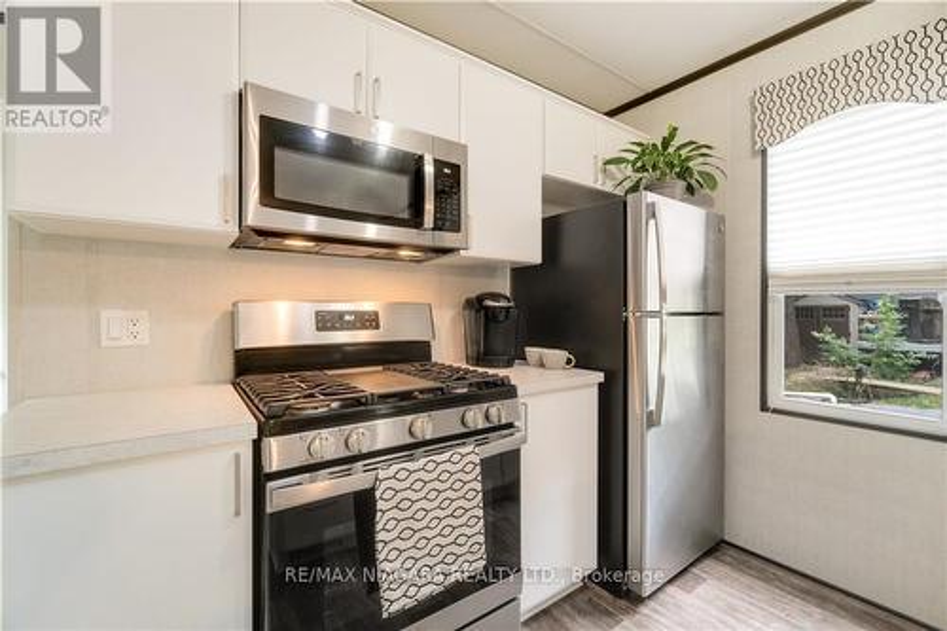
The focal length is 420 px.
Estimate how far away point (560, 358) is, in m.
1.970
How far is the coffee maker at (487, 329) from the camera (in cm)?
197.5
